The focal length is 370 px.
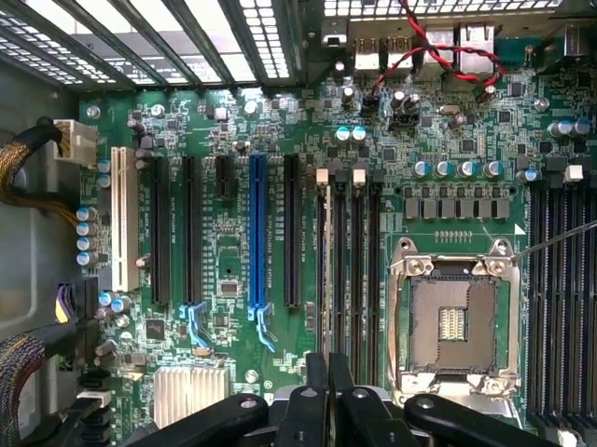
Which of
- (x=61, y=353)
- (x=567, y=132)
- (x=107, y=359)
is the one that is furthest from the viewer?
(x=107, y=359)

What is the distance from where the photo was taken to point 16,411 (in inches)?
6.29

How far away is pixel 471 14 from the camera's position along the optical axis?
7.02 inches

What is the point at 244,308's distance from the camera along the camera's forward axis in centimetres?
22.8

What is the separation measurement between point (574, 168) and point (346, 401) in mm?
184

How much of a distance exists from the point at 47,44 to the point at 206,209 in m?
0.113

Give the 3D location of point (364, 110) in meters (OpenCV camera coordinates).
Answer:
(0.040, -0.070, 0.219)

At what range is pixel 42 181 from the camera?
0.213 metres

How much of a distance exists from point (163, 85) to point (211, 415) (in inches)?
7.82

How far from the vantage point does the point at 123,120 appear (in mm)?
230

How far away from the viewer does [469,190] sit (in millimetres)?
217

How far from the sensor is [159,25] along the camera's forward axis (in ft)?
0.508

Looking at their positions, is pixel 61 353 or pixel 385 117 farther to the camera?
pixel 385 117

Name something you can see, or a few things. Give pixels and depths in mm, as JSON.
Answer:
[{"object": "CPU socket", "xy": [457, 321], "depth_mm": 218}]

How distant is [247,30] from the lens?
15.7cm

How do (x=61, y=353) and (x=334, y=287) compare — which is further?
(x=334, y=287)

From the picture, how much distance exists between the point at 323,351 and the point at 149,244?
0.125 m

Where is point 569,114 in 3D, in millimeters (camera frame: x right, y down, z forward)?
(158, -67, 212)
